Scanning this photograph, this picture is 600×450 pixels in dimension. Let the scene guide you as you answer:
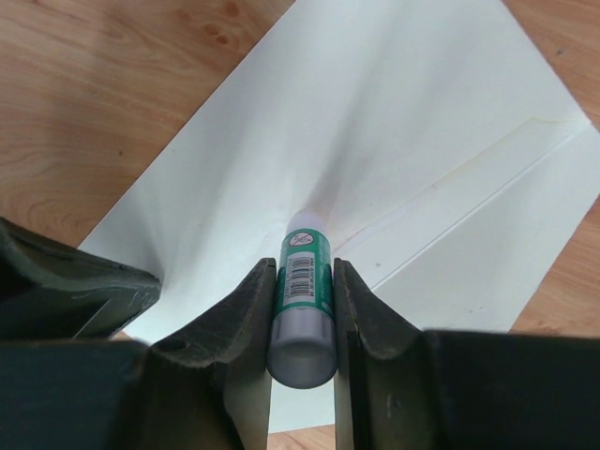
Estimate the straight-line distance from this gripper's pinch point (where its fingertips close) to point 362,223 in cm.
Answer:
4.5

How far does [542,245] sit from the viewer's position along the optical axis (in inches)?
6.79

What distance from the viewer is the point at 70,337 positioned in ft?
0.466

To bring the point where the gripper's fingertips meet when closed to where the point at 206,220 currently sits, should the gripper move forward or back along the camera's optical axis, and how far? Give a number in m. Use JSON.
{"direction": "forward", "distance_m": 0.032}

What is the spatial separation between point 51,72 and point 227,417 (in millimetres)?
165

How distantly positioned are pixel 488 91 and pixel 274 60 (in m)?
0.084

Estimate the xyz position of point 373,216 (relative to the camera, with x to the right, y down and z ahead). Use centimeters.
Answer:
(3.2, -0.4, 17.4)

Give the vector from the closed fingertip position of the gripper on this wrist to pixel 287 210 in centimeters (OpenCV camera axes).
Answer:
(-0.1, -2.4, 2.7)

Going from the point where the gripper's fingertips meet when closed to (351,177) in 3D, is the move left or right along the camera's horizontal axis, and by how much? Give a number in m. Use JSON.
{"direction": "right", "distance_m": 0.026}

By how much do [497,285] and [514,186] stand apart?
46 mm

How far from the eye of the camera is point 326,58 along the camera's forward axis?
0.154 meters

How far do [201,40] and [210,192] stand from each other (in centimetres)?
6.1

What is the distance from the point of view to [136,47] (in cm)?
15.9

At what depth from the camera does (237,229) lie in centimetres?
18.2

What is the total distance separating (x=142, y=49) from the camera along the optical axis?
0.521ft

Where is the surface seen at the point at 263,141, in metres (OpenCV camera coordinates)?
(-0.015, -0.035, 0.167)

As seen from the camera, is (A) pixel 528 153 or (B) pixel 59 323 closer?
(B) pixel 59 323

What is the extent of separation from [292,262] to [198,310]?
0.082 meters

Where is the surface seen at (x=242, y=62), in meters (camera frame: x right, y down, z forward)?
(-0.023, -0.064, 0.157)

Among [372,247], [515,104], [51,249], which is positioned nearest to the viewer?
[51,249]

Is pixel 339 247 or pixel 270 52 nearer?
pixel 270 52

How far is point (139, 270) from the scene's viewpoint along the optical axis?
17.9 centimetres

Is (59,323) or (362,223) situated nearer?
(59,323)

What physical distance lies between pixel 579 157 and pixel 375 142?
8.2 centimetres

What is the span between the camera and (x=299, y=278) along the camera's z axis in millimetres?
128

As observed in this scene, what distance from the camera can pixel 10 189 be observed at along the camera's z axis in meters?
0.185

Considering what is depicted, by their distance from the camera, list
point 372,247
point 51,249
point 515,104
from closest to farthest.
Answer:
point 51,249
point 515,104
point 372,247
